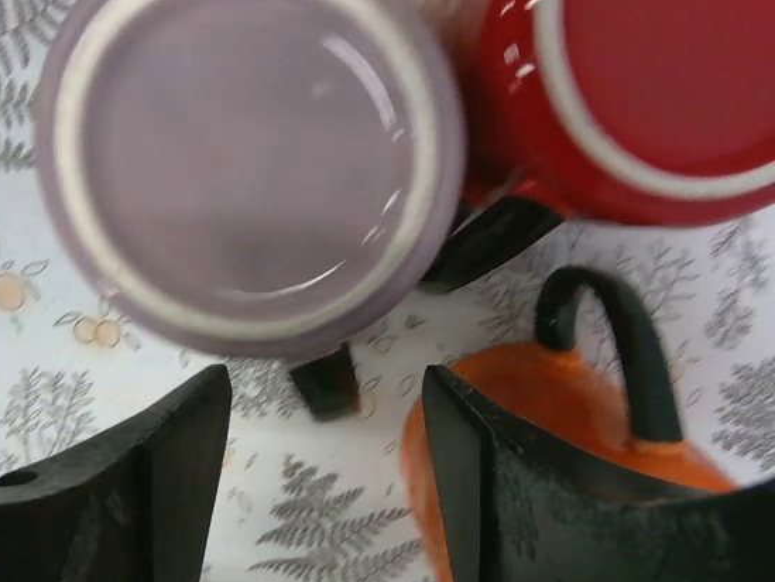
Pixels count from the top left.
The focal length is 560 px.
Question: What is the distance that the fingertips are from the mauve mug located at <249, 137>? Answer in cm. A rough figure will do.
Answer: 7 centimetres

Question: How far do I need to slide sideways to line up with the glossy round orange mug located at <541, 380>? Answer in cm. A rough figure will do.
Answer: Right: 7 centimetres

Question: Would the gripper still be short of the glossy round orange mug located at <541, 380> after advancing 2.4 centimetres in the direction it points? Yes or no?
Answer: No

